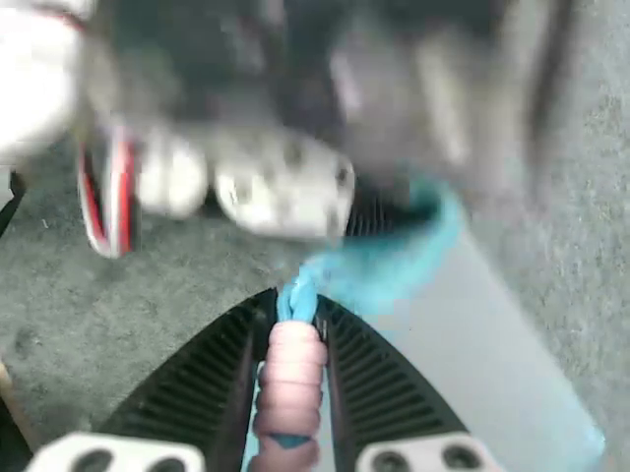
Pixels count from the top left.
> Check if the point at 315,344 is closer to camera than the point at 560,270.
yes
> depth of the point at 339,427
9.1 cm
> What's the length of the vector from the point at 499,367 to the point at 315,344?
18.7 cm
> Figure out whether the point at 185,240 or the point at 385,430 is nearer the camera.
the point at 385,430
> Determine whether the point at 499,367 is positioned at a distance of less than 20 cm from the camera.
no
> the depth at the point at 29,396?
21.5 cm
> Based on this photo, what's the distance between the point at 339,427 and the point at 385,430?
1.1 cm
